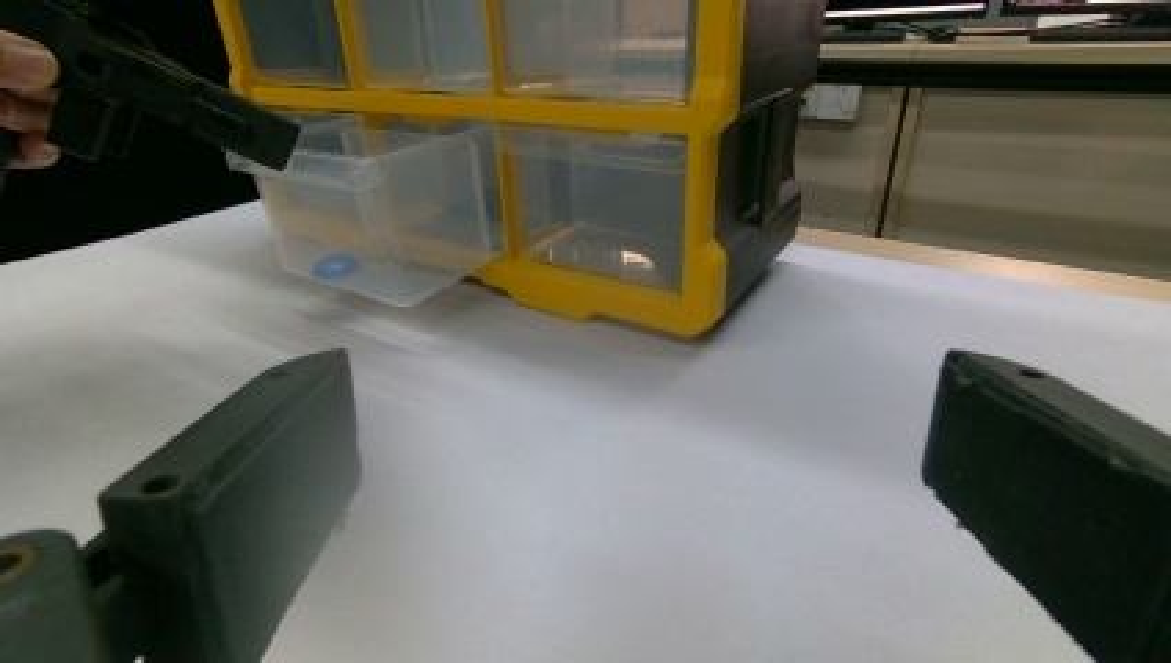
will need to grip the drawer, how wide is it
13.1 centimeters.
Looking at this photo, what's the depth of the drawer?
29.4 centimeters.
